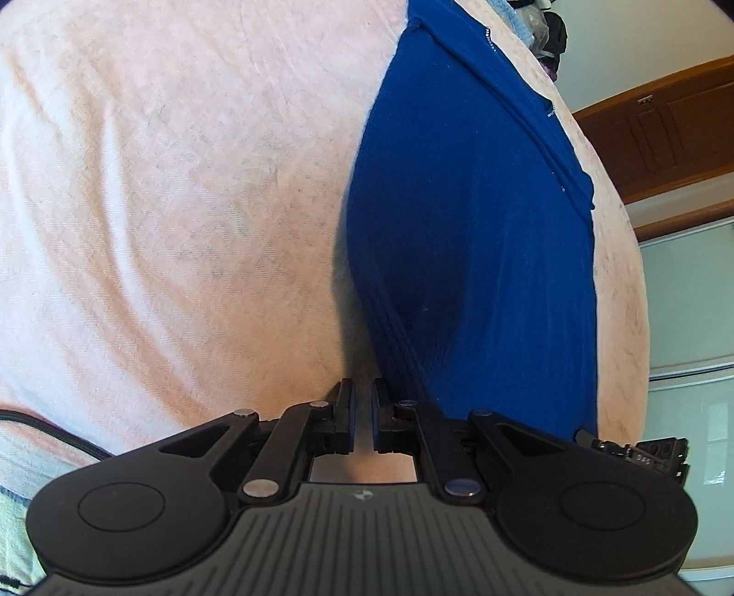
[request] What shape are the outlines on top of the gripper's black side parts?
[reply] Oval
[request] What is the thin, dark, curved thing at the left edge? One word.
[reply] Cable
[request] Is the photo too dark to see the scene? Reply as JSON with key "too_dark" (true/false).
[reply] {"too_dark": false}
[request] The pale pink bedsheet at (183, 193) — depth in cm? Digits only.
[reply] 12.6
